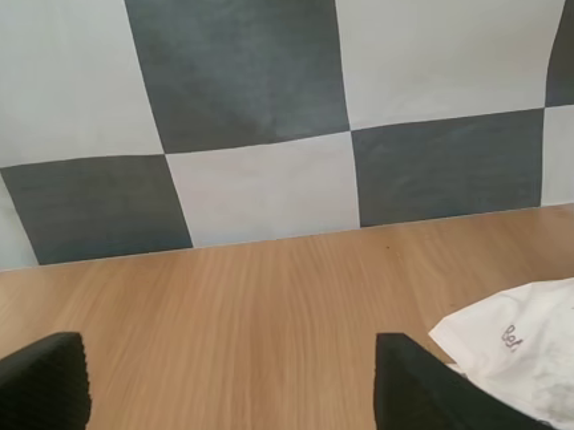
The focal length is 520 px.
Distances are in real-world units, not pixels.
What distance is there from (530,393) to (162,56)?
33.2 centimetres

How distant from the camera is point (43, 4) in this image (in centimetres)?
37.8

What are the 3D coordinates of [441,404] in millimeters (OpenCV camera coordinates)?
(24, 30, 81)

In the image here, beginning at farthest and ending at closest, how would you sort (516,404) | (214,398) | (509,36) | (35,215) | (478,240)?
(35,215), (478,240), (509,36), (214,398), (516,404)

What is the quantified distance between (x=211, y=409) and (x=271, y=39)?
10.36 inches

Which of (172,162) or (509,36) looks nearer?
(509,36)

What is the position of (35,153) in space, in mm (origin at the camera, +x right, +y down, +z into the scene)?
(-215, -53, 438)

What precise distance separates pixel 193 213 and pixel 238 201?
4.3cm

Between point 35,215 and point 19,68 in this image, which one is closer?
point 19,68

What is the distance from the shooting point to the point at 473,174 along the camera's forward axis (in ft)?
1.425

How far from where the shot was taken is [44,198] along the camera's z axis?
45.9cm

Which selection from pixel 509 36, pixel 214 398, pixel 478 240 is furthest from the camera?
pixel 478 240

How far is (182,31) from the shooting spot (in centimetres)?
38.5

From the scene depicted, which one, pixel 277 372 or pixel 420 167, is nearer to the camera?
pixel 277 372

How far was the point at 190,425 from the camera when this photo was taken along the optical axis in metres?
0.292

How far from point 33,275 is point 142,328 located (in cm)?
16.5

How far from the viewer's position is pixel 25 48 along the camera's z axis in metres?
0.395

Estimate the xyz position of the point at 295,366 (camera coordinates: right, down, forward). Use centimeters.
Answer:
(0.5, 9.5, 32.0)

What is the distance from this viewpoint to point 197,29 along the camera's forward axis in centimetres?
38.4

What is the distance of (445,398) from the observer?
0.270ft

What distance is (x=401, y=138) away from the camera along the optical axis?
0.425 meters

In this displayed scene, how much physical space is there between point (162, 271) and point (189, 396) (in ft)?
0.511

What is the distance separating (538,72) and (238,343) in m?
0.302
